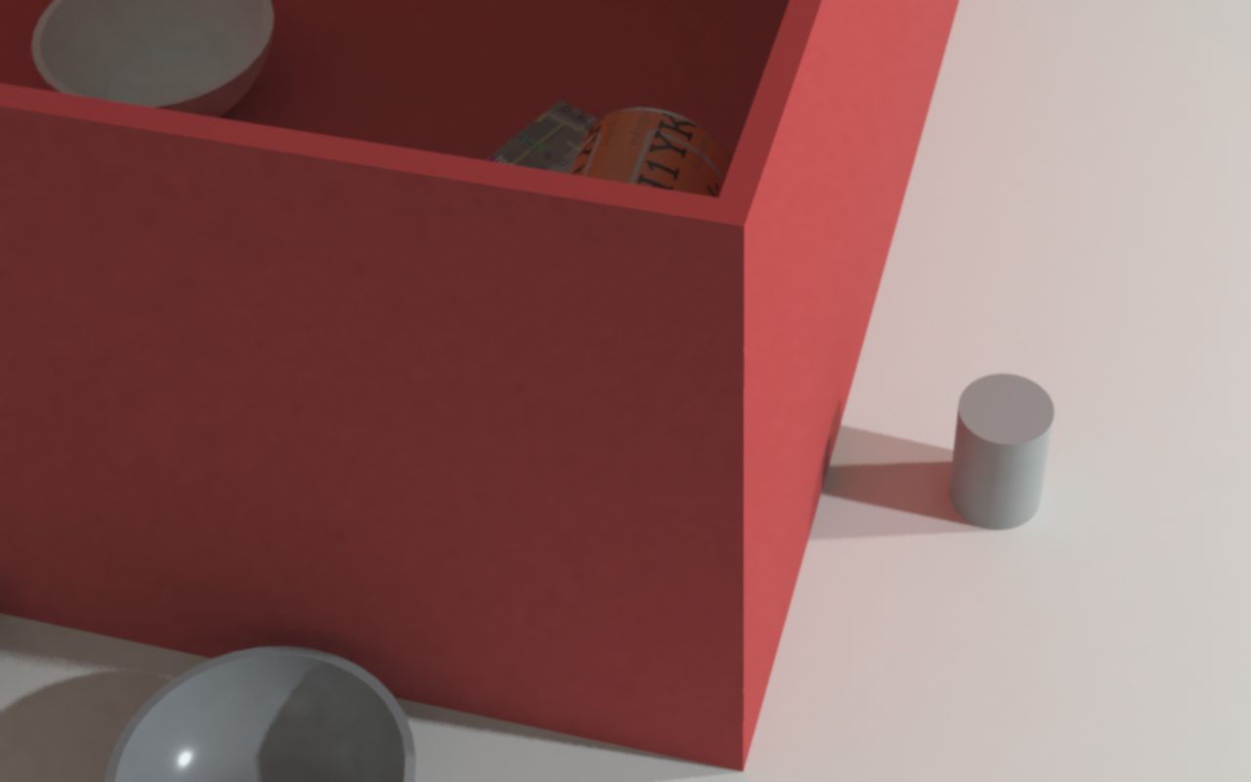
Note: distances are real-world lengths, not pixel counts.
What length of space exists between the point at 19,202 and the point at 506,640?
18.5 cm

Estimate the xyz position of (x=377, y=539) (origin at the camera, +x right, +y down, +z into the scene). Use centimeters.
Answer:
(-6.8, 4.1, 62.0)

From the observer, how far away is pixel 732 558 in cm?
58.3

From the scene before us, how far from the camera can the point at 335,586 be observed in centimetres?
64.3

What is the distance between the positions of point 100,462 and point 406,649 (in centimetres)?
10.4

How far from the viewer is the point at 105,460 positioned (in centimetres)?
62.8

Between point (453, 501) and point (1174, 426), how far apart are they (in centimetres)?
26.7

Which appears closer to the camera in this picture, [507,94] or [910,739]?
[910,739]

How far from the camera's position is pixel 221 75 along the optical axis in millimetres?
867

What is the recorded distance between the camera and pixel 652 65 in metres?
0.868

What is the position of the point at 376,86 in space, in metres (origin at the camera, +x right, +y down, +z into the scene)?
(-0.096, -0.117, 0.866)

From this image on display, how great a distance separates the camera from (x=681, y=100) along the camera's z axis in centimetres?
85.4

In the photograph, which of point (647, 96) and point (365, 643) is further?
point (647, 96)

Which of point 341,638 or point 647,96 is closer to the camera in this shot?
point 341,638

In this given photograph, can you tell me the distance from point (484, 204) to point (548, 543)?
0.122 meters

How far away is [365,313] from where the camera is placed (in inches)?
21.66

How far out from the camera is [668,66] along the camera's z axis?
2.844ft
